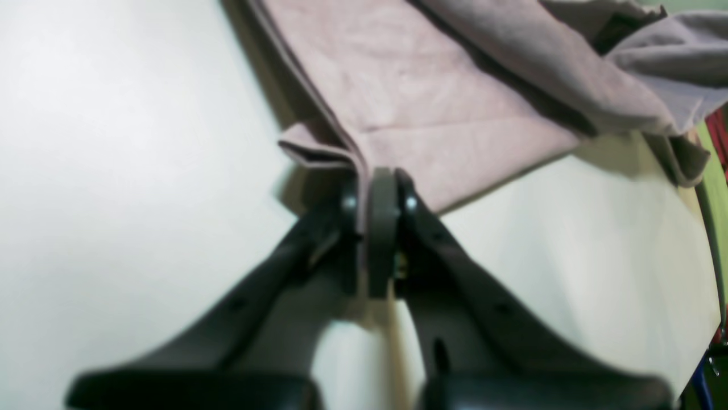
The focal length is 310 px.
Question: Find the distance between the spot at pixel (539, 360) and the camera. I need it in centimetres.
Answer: 5.2 cm.

